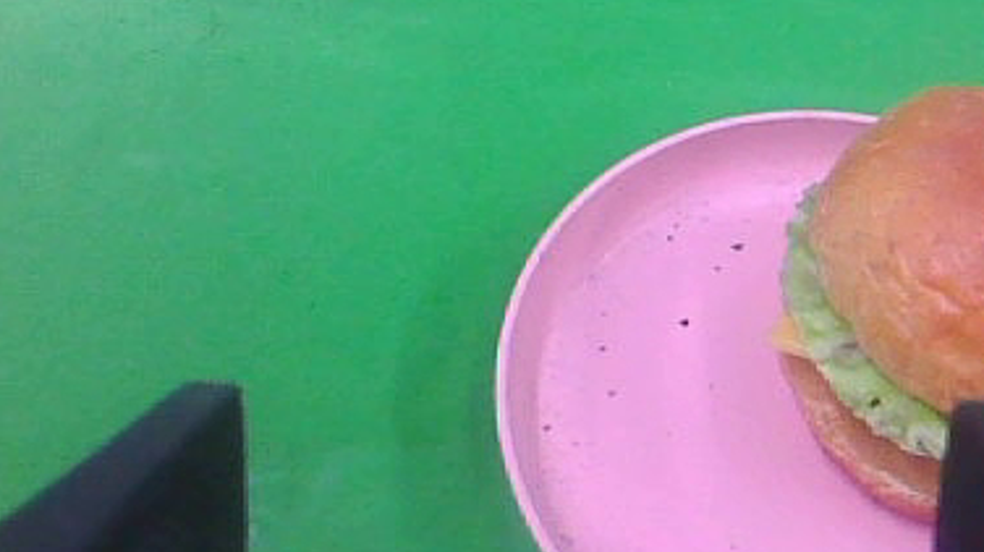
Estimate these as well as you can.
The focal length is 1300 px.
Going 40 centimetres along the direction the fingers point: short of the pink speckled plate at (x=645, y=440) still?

No.

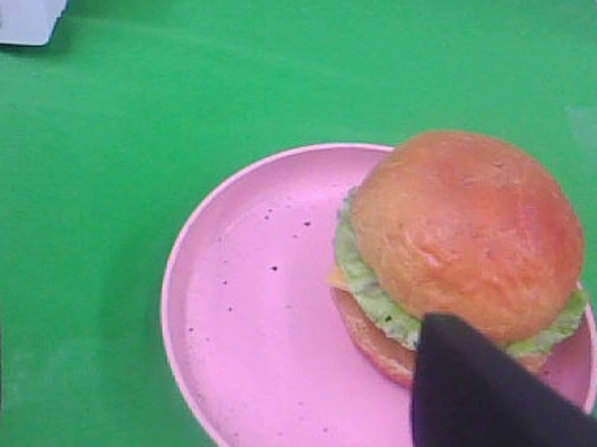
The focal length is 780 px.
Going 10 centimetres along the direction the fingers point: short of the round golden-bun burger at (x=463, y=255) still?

Yes.

